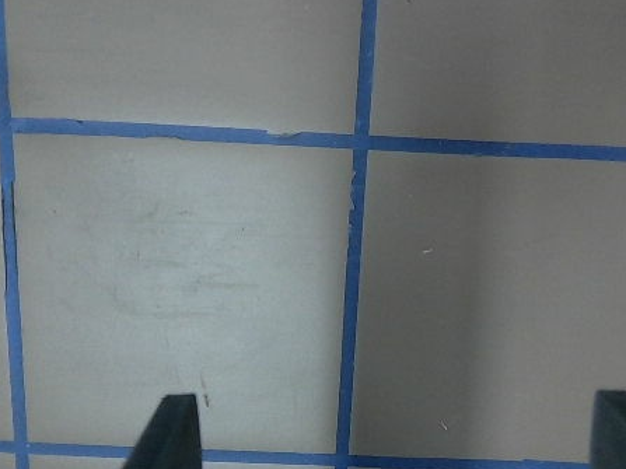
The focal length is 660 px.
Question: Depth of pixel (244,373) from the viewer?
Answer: 48.2 centimetres

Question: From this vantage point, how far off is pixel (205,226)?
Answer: 46.1 centimetres

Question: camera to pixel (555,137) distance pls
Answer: 43.9 centimetres

